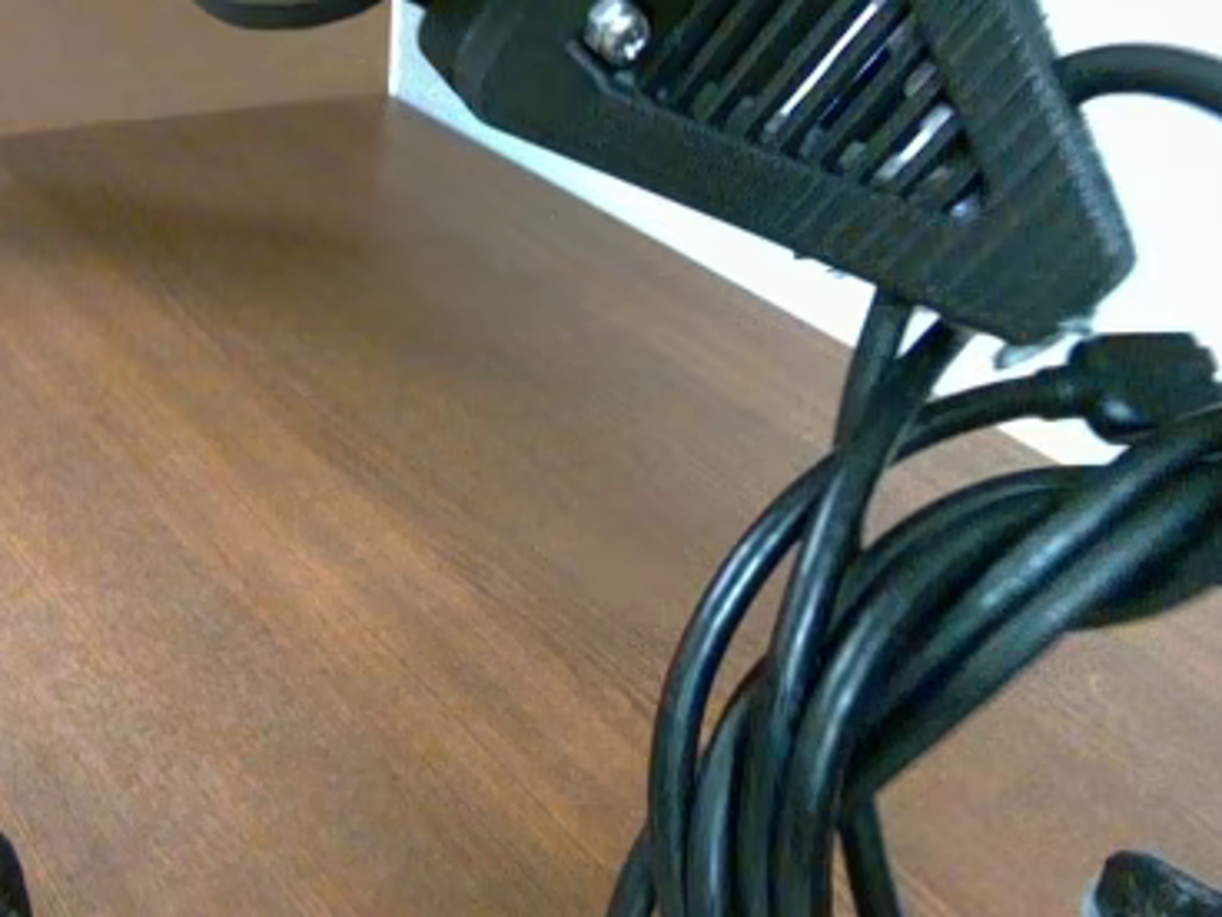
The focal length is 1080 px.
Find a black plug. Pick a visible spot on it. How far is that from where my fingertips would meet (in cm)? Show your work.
Where the fingertips would meet: at (566, 900), depth ~ 9.5 cm
Black plug: at (1150, 377), depth ~ 11.9 cm
Forward = object depth - fingertip depth = 11.9 - 9.5 = 2.4 cm
Right of the fingertips ~ 6.5 cm
Down from the fingertips ~ -4.9 cm
Distance = sqrt(forward**2 + right**2 + down**2) = sqrt(2.4**2 + 6.5**2 + (-4.9)**2) = 8.5 cm
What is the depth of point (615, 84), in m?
0.134
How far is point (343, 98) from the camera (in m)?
1.113
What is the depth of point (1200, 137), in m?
0.621
